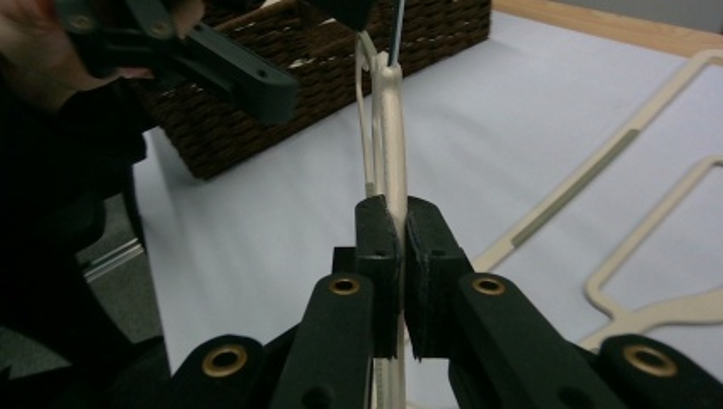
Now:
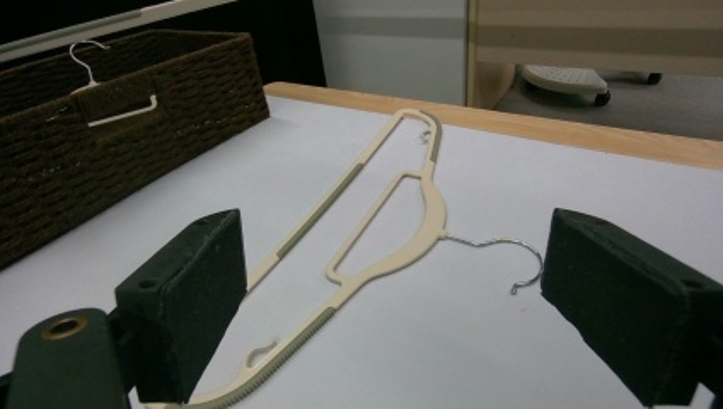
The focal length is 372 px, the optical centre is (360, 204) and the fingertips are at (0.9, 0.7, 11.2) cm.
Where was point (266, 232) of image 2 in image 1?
[492, 204]
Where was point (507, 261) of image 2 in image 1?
out of view
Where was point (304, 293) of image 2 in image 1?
[551, 311]
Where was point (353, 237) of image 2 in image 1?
[628, 246]
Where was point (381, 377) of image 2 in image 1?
out of view
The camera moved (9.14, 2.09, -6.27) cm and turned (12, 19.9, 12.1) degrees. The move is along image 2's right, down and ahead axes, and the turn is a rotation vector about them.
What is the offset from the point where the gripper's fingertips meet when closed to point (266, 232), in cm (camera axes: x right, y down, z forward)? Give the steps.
Match in image 1: (492, 204)
Lens distortion: small
Corrected for the turn = (492, 204) rotated by (-12, -19.9, -12.1) degrees = (364, 268)
Shift in x = 364 − 266 = 98 px
Pixels from centre = 364 − 360 = 4 px
Depth = (focal length × move right − pixels from centre × move ahead) / shift = (372 × 9.14 − 4 × (-6.27)) / 98 = (3400.08 − (-25.08)) / 98 = 3425.16 / 98 = 35.0 cm
Right of the camera = (x − centre x) × depth / focal length = (266 − 360) × 35.0 / 372 = -8.8 cm
Down from the camera = (y − centre y) × depth / focal length = (232 − 204) × 35.0 / 372 = 2.6 cm
From the fingertips = (right, down, depth) − fingertips = (-8.8, 2.6, 35.0) − (0.9, 0.7, 11.2) = (-9.7, 1.9, 23.8) cm
Would closing now pinch that exact spot? no
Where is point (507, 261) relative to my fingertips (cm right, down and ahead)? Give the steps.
Match in image 1: out of view, so can't triangulate
Estimated depth ≈ 27.8 cm
Right of the camera = (x − centre x) × depth / focal length = (507 − 360) × 27.8 / 372 = 11.0 cm
Down from the camera = (y − centre y) × depth / focal length = (261 − 204) × 27.8 / 372 = 4.3 cm
From the fingertips = (right, down, depth) − fingertips = (11.0, 4.3, 27.8) − (0.9, 0.7, 11.2) = (10.1, 3.6, 16.6) cm
Would closing now pinch that exact spot? no
